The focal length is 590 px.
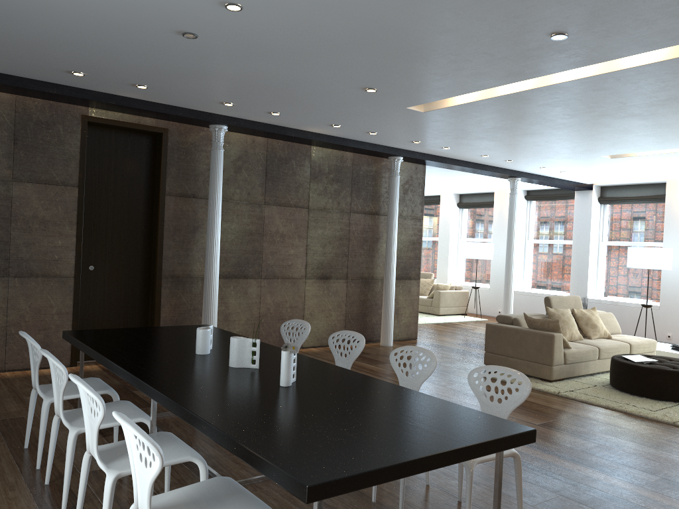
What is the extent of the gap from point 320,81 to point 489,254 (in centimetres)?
846

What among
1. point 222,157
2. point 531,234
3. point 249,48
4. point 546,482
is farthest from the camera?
point 531,234

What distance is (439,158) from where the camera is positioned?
30.5 ft

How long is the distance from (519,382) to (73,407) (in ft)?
15.3

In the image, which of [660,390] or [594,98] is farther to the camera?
[660,390]

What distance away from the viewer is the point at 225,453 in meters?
4.10

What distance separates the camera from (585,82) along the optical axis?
199 inches

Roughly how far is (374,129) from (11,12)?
4360mm

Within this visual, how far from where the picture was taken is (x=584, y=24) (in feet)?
12.5

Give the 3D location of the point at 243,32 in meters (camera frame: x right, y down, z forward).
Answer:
(-0.69, -1.61, 4.26)

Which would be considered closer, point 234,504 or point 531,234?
point 234,504

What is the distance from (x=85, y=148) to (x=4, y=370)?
2.52m

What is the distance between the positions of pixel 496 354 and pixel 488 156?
3.23 m

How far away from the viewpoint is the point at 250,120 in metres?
7.28

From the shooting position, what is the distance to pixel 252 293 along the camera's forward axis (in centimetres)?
789

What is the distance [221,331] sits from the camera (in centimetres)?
491

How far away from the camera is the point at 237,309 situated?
7.76 meters

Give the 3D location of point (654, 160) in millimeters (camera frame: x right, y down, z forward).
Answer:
(4686, -1404, 8740)

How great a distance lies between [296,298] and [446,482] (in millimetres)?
4789

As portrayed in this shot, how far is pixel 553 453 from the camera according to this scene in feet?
14.5

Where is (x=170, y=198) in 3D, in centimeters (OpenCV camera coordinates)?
(-206, -68, 715)

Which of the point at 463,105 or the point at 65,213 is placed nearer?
the point at 463,105

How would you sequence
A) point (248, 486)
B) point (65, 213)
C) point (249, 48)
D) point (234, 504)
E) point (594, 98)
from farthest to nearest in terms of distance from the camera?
1. point (65, 213)
2. point (594, 98)
3. point (249, 48)
4. point (248, 486)
5. point (234, 504)
